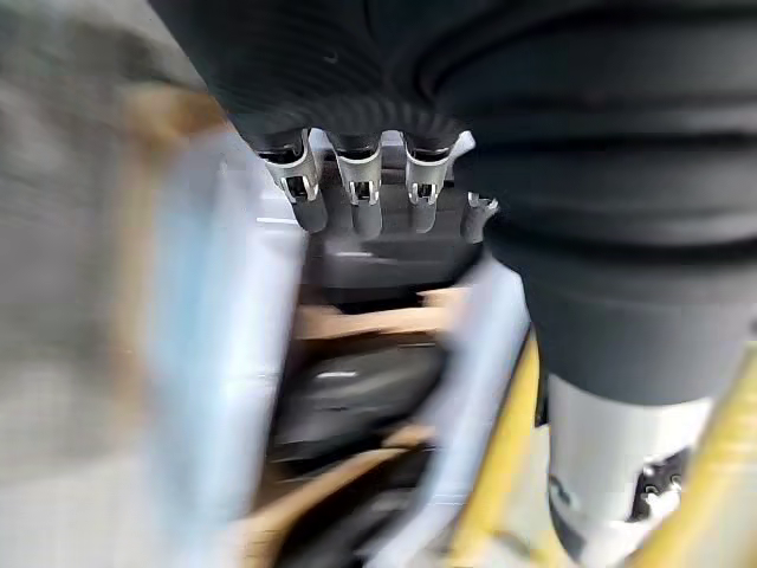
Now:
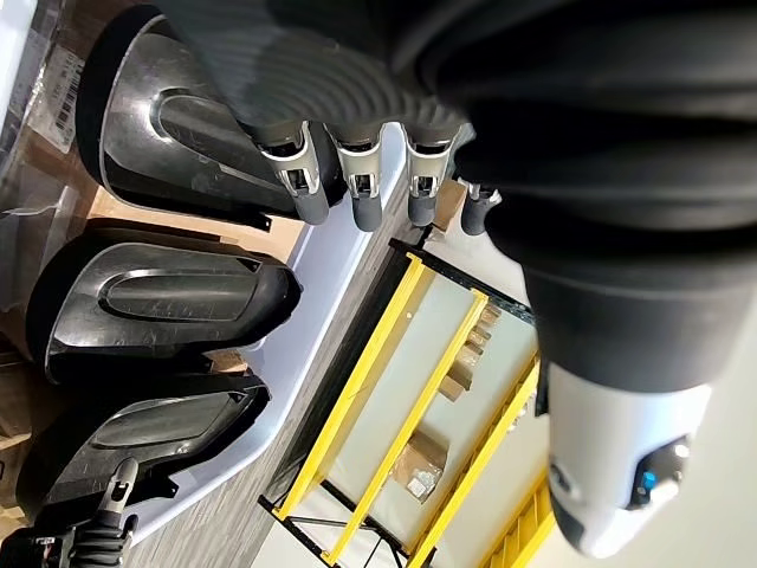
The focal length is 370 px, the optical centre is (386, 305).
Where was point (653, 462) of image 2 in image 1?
on the gripper
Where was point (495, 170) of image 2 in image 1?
on the gripper
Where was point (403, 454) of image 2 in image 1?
hidden
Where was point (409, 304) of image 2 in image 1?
hidden
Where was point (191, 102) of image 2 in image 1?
hidden
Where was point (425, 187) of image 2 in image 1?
on the gripper
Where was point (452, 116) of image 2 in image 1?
on the gripper
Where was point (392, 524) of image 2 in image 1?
out of view
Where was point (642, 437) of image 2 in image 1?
on the gripper
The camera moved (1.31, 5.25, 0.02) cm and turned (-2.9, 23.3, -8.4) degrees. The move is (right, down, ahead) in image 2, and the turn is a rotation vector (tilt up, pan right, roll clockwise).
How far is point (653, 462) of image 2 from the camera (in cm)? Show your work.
Same point in image 1: it moves with the camera, so can't triangulate
Depth by eye ≈ 6.2 cm
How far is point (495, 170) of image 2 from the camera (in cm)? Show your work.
Same point in image 1: it moves with the camera, so can't triangulate
Depth by eye ≈ 6.0 cm
